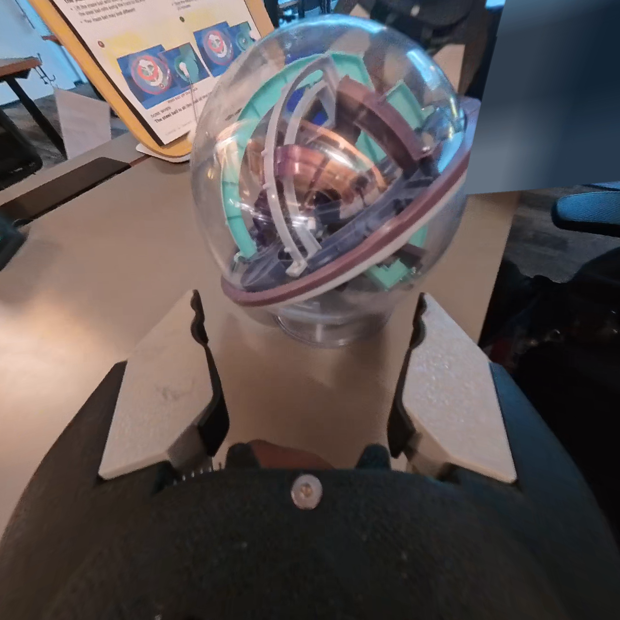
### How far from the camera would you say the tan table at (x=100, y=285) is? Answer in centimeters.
Approximately 28.0 cm.

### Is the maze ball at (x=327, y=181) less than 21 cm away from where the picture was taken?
Yes

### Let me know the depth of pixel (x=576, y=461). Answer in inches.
Around 7.6 in.

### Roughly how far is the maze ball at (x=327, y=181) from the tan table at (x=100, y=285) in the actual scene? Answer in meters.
Looks like 0.300 m.

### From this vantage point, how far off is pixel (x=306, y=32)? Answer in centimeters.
Somewhere near 10.4 cm.

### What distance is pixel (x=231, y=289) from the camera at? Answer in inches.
I'd estimate 4.5 in.

